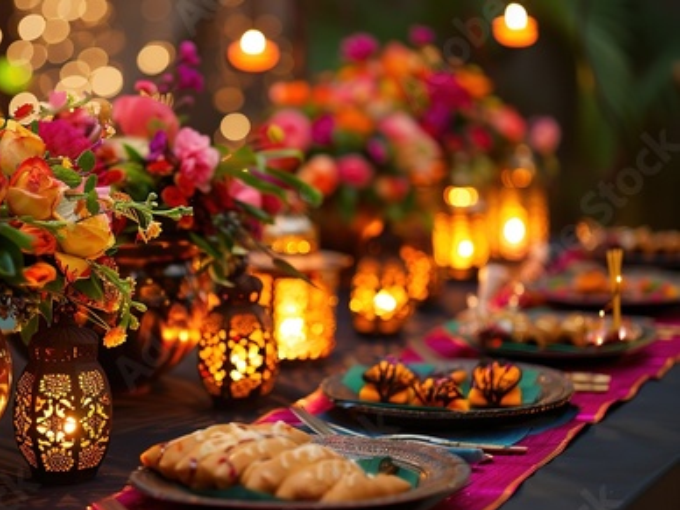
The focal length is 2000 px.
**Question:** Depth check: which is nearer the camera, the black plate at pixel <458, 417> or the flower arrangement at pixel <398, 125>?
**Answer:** The black plate

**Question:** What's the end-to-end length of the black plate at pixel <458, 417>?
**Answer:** 238 mm

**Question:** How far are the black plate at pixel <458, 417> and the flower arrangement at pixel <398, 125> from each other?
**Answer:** 1166 mm

